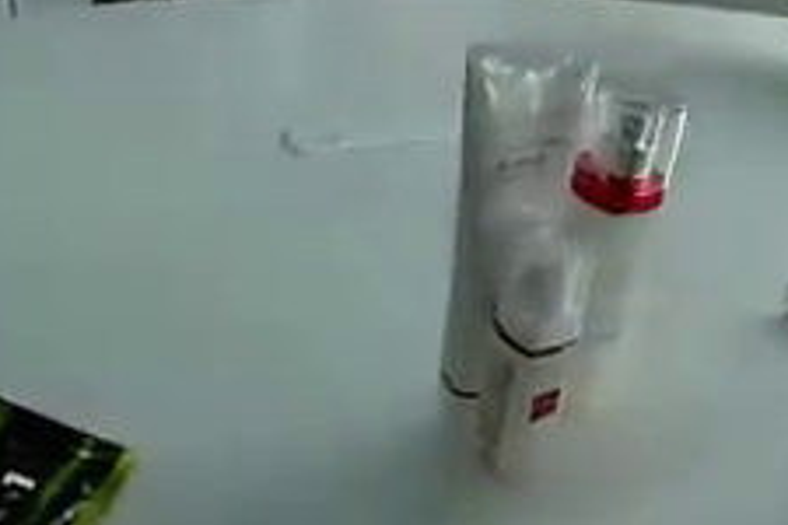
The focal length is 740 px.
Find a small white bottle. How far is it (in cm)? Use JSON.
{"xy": [544, 292], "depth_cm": 27.4}
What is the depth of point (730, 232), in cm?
57.3
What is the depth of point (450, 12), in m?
1.056
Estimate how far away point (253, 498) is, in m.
0.294
